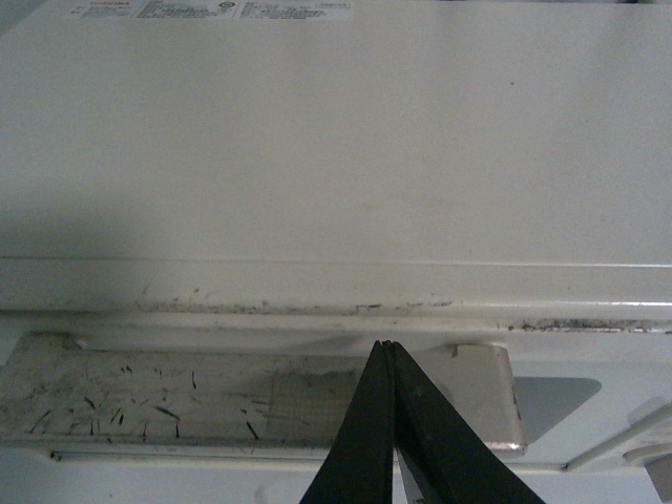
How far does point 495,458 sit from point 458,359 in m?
0.04

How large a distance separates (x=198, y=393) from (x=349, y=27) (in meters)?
0.19

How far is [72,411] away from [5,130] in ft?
0.37

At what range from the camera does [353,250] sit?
11.2 cm

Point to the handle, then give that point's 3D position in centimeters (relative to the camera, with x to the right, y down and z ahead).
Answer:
(209, 394), at (-3.2, 3.5, 10.5)

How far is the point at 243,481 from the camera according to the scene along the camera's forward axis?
0.857 feet

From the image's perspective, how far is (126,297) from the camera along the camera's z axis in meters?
0.10

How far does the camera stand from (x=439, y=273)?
0.11 metres

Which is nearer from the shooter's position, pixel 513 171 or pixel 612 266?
pixel 612 266

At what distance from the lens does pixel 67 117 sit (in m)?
0.16

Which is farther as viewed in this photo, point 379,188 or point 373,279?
point 379,188

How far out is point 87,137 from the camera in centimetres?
14.8

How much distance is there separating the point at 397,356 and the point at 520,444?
40 mm

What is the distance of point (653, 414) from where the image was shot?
16.2cm

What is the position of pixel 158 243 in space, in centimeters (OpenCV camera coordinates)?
(-4.9, -0.4, 11.4)

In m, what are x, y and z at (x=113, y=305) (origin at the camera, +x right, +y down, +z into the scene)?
(-0.055, 0.012, 0.103)

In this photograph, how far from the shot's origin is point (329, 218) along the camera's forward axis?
119mm
